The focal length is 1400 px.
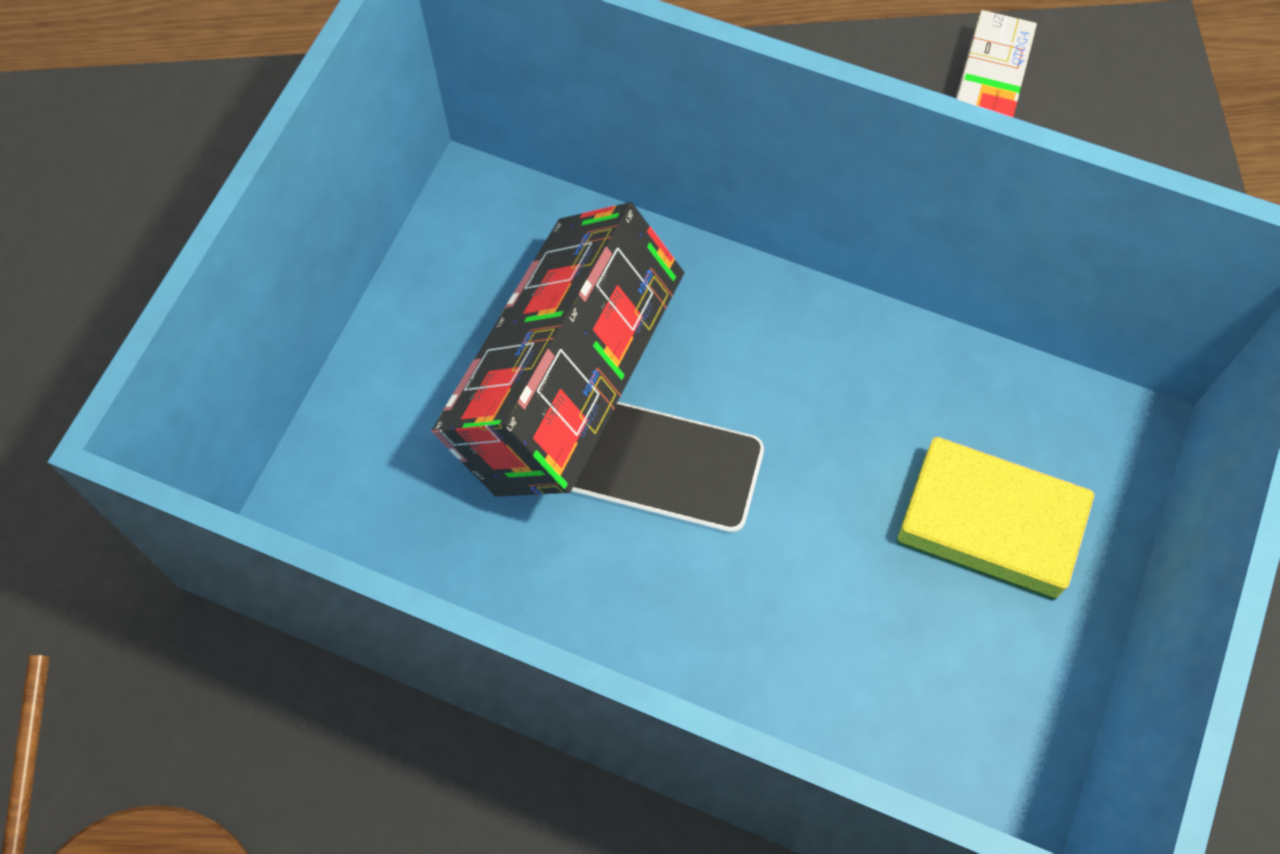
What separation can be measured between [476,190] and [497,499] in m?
0.25

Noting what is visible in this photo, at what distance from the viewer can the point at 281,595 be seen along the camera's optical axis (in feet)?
2.62

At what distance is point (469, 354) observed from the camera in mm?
996

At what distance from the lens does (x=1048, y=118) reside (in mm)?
1076

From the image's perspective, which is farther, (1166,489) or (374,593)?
(1166,489)

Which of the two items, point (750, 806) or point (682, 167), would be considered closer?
point (750, 806)

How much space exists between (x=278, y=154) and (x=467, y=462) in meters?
0.22

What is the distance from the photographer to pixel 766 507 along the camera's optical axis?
0.95 m

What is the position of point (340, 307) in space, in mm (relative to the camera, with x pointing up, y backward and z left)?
(84, -985, 210)

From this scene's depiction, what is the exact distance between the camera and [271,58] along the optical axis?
110.4 centimetres

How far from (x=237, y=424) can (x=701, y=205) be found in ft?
1.17

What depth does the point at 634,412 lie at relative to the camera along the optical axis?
968 millimetres

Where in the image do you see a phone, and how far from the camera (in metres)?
[673, 468], 0.951 metres

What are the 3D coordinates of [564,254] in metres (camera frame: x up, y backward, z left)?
(0.115, -0.938, 0.050)

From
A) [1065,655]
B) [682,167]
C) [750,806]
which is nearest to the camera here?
[750,806]

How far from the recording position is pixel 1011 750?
882 mm

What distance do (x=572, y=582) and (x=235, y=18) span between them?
5.352ft

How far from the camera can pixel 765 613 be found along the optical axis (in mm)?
919
